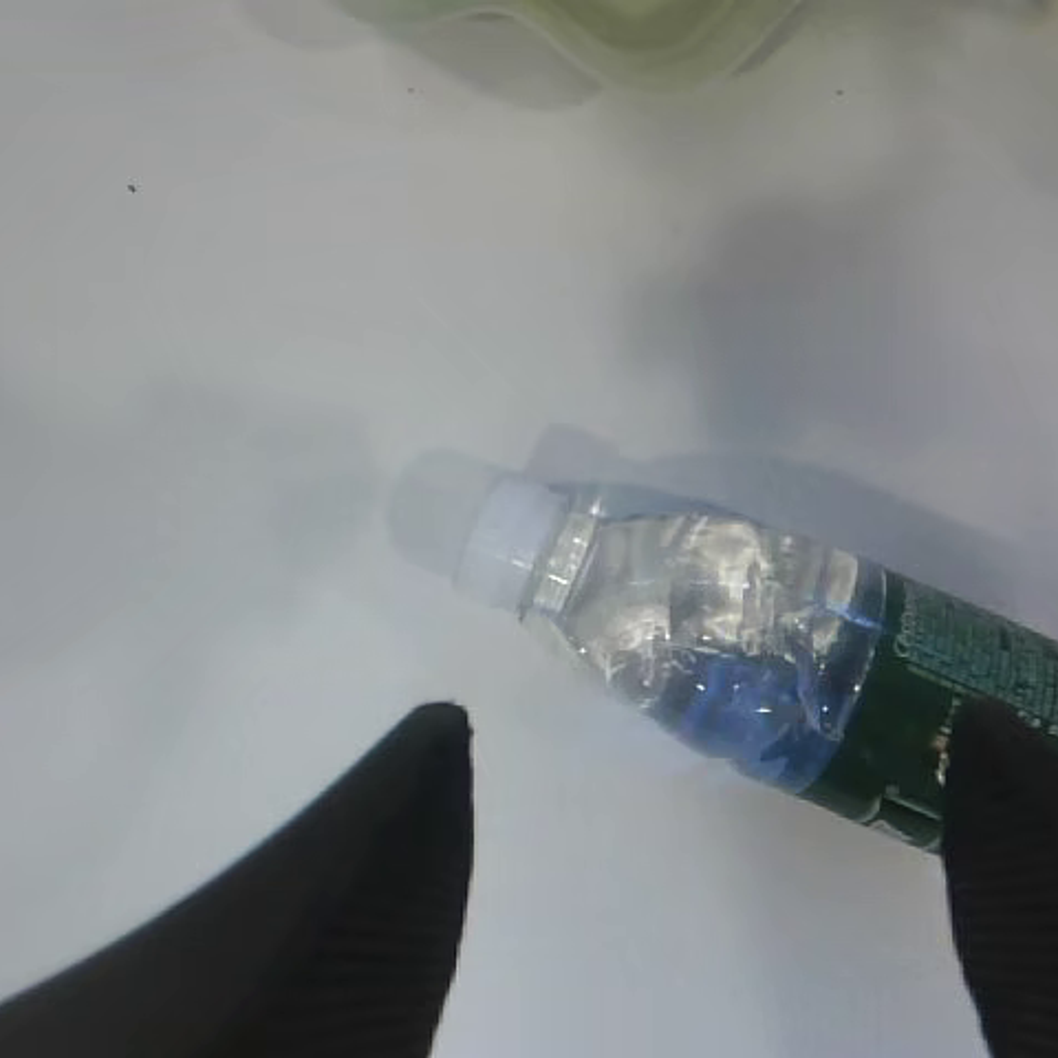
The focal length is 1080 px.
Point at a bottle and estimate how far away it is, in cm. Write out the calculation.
Pixel: (794, 660)
Endpoints: (745, 771), (838, 550)
Apparent size = √((838 − 745)² + (771 − 550)²) = 240 px
Actual size ≈ 5.7 cm
Distance = focal length × actual size ÷ apparent size = 1080 × 5.7 ÷ 240 = 25.6 cm
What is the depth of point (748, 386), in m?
0.306
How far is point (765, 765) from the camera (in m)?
0.250
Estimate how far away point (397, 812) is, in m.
0.092
